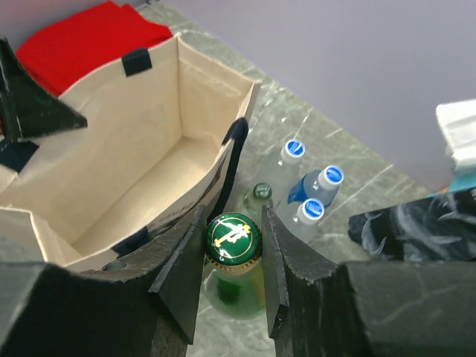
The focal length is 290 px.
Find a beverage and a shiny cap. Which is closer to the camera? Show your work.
Beverage: pixel (278, 171), depth: about 45.8 cm
Shiny cap: pixel (233, 245), depth: about 9.3 cm
Depths: 9.3 < 45.8
Closer: shiny cap
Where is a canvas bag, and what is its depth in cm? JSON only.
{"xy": [151, 158], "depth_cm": 56.6}
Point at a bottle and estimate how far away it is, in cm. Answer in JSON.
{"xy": [301, 217], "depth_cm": 39.2}
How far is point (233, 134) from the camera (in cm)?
35.0
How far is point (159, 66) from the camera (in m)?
0.419
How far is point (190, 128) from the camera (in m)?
0.590
